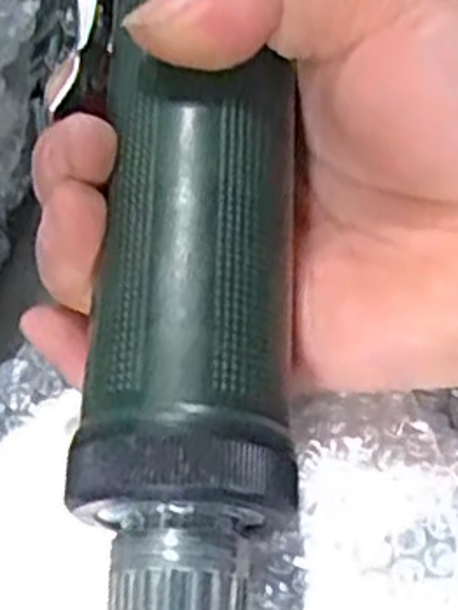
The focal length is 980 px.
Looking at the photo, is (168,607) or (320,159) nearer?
(168,607)

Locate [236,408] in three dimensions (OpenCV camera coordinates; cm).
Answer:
(0.1, 1.8, 17.3)

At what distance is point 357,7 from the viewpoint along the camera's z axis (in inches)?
7.50

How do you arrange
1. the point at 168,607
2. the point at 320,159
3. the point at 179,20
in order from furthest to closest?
the point at 320,159
the point at 179,20
the point at 168,607

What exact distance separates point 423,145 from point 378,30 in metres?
0.024

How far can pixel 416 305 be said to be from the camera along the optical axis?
0.641ft

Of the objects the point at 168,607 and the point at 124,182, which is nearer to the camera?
the point at 168,607

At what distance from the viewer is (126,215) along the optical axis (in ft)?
0.624

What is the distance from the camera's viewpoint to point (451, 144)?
0.192 metres

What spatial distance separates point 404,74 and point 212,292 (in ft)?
0.185

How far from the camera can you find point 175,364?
6.85 inches

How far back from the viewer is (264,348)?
18.3 centimetres

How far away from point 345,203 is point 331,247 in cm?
1.1

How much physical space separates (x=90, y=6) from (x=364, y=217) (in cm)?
7.5

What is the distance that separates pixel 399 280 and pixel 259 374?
41mm

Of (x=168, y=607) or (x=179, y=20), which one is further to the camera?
(x=179, y=20)

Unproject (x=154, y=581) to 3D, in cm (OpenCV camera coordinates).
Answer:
(-1.3, 4.7, 16.7)

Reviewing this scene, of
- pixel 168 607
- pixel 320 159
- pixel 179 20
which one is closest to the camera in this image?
pixel 168 607

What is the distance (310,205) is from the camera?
0.224 metres

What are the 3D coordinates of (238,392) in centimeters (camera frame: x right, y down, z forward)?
(0.2, 1.6, 17.5)

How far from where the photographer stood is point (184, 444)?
16.6 cm

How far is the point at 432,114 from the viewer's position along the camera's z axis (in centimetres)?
19.1
